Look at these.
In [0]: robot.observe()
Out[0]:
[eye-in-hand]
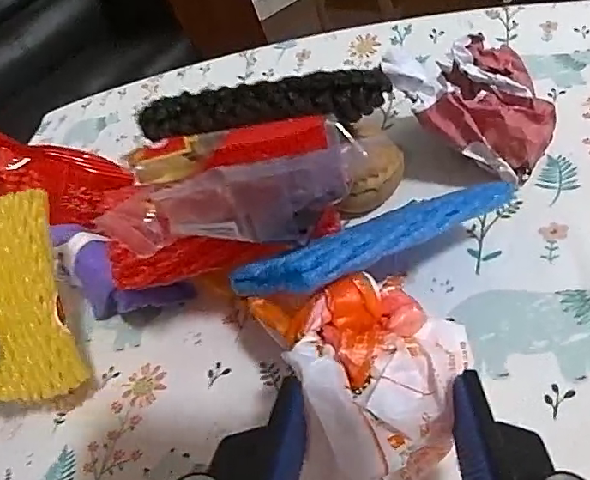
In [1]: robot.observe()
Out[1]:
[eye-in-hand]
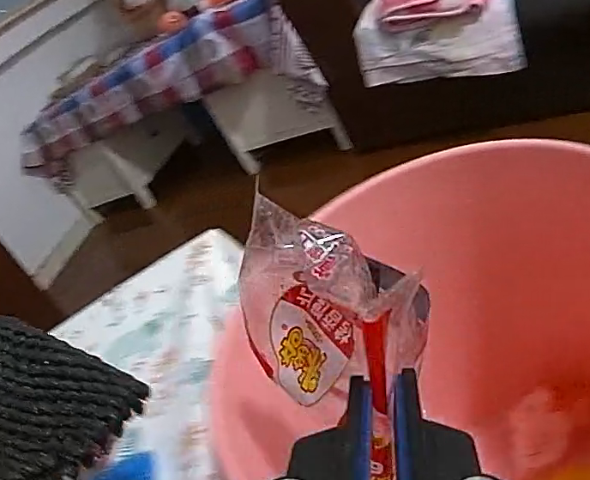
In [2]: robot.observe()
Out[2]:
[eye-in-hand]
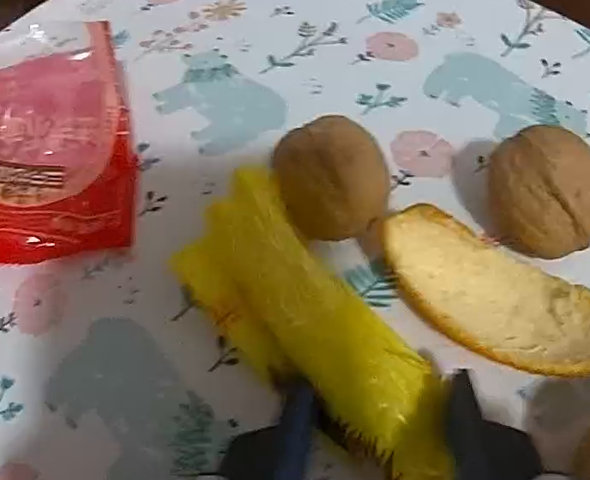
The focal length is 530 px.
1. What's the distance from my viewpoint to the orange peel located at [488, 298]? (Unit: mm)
131mm
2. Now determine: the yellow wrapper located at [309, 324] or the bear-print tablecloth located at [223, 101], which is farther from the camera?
The bear-print tablecloth
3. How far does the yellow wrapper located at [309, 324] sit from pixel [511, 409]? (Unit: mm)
59mm
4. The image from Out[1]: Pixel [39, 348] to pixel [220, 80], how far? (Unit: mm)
1395mm
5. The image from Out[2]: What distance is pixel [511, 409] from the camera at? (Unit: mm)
125mm
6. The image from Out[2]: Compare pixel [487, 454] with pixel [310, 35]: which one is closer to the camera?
Pixel [487, 454]
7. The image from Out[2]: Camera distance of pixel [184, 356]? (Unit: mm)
144mm
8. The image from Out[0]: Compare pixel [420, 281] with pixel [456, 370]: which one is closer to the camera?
Pixel [456, 370]
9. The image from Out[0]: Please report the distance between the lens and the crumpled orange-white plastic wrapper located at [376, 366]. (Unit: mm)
121mm
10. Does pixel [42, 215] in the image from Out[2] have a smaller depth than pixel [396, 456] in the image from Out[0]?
No
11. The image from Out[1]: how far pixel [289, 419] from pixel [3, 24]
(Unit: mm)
2214mm
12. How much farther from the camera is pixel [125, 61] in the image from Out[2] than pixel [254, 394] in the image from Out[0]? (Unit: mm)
40mm
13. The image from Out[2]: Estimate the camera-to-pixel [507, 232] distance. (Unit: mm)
144mm
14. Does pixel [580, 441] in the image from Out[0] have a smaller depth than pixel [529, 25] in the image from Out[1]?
Yes
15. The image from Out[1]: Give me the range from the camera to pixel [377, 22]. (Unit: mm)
1127mm
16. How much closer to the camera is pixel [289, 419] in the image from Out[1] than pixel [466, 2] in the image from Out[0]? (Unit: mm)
1246mm
